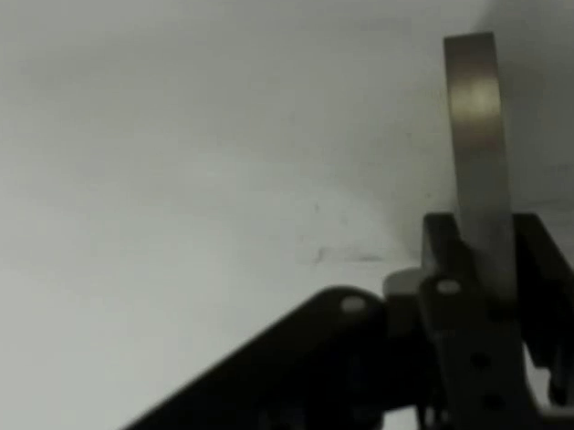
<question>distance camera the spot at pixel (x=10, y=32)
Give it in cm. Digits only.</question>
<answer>22.6</answer>
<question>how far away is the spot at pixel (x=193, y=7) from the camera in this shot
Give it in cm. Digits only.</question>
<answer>20.9</answer>
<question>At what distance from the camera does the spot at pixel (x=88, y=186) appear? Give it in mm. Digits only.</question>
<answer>220</answer>
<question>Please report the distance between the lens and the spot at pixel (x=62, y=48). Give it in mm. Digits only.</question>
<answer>221</answer>
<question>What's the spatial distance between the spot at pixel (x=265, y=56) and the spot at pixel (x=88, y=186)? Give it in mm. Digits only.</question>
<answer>70</answer>
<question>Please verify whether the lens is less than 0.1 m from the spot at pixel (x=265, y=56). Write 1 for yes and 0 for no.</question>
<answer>0</answer>
